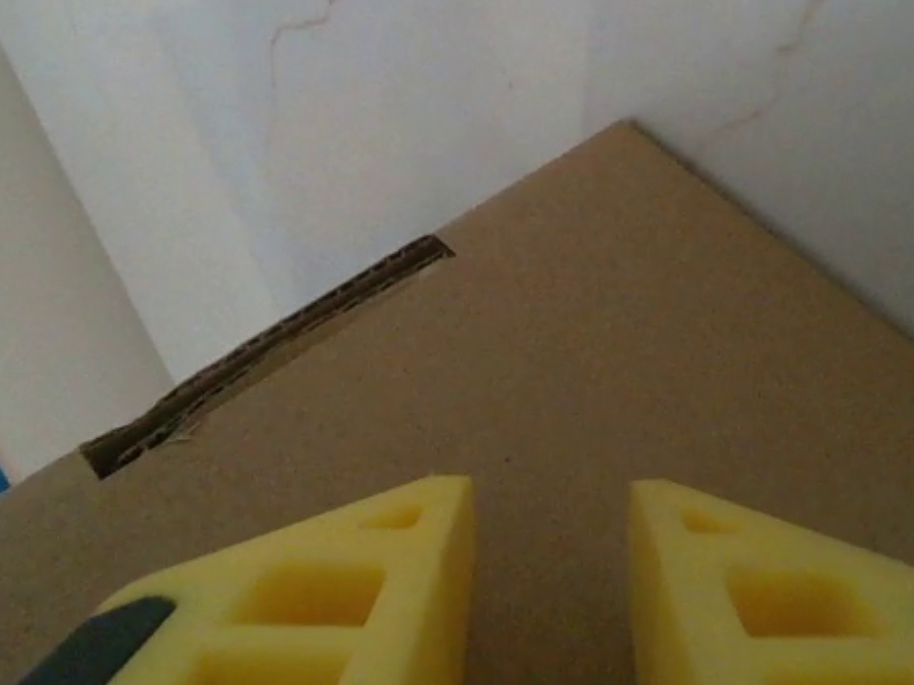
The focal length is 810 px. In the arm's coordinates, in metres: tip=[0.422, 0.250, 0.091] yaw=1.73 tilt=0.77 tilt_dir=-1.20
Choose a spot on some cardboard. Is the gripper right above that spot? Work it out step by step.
Cardboard: pixel (602, 332)
Where the gripper would land: (852, 242)
Error right in the image ≈ -0.021 m
Error up in the image ≈ -0.006 m
Image right, in the arm's axes = (cos(yaw), sin(yaw)) = (cos(1.73), sin(1.73)) = (-0.159, 0.987)
Image up, in the arm's axes = (-sin(yaw), cos(yaw)) = (-0.987, -0.159)
Move = error right × image right + error up × image up = -0.021 × (-0.159, 0.987) + (-0.006) × (-0.987, -0.159) = (0.009, -0.020) m
Target = tip + move = (0.422, 0.250) + (0.009, -0.020) = (0.431, 0.230) m
Distance to move = √(0.009² + (-0.020)²) = 0.022 m
Lined up (within 0.02 m)? 0.022 ≥ 0.02, so no
